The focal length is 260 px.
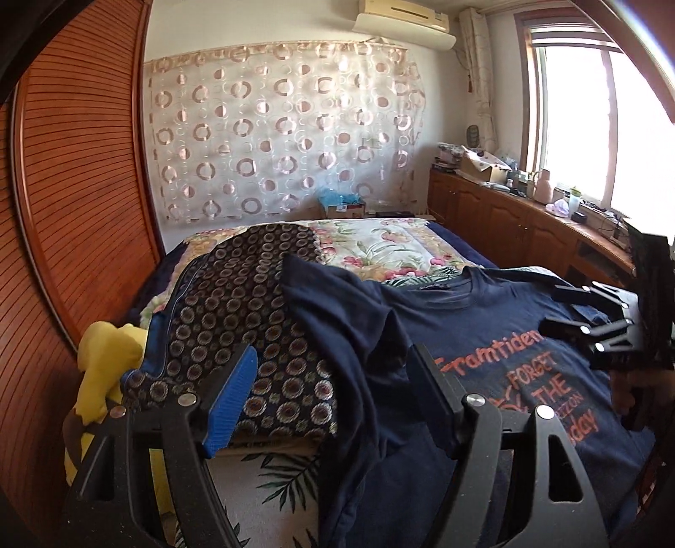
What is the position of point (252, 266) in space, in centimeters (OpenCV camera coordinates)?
(-9.2, -1.9, 29.3)

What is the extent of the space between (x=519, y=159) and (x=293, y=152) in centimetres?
173.6

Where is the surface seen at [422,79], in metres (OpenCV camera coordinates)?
(0.764, -1.692, 1.563)

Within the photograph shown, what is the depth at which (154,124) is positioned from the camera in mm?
1342

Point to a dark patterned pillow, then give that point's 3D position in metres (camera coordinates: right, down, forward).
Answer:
(236, 304), at (-0.092, 0.020, 0.244)

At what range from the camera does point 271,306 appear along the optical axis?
0.242 metres

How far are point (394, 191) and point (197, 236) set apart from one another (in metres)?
1.574

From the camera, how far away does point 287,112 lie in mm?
1582

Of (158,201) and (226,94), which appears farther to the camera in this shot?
(158,201)

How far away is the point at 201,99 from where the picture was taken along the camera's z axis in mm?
1359

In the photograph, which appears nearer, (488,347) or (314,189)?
(488,347)

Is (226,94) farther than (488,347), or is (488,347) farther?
(226,94)

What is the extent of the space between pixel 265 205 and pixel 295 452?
1.953 metres

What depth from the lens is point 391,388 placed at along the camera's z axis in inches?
8.80

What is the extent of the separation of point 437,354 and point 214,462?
0.824ft

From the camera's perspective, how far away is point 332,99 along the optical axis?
159.1 cm

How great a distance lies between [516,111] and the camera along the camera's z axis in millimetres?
1254

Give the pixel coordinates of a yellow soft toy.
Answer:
(105,362)

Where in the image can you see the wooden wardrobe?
[76,189]

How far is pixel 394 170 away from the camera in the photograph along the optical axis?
76.73 inches
